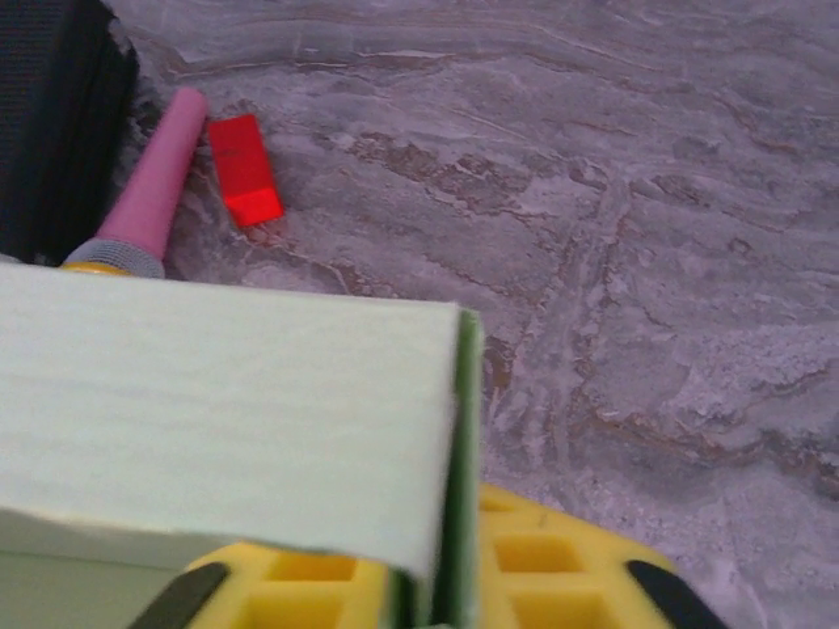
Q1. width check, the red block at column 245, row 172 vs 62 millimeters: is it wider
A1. Nope.

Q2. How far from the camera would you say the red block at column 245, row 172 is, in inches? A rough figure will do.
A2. 12 inches.

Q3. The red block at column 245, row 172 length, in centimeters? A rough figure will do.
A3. 7 centimeters.

